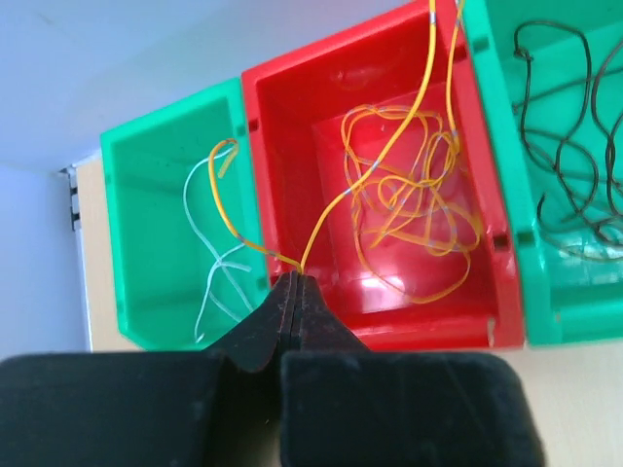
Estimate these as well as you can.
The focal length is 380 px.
If I'm looking through this camera, how far away is the surface at (165,171), in mm? A rough figure will do.
295
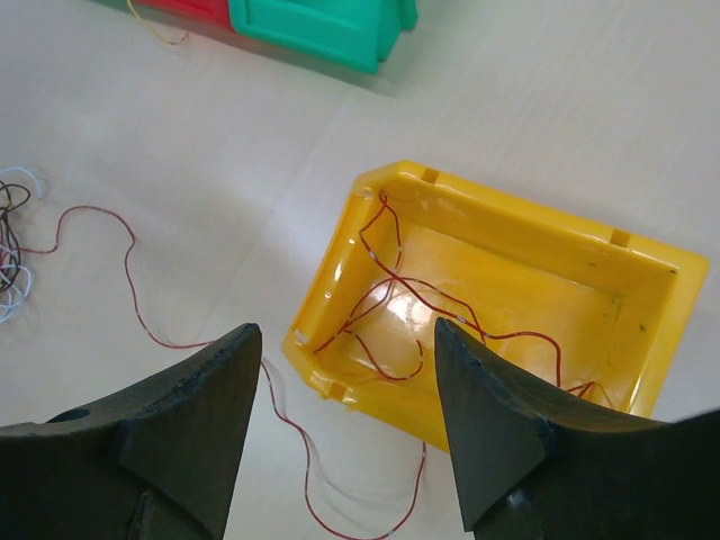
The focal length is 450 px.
If I'm looking through this camera, how far away is the surface at (395,306), in mm? A rough figure will do.
284
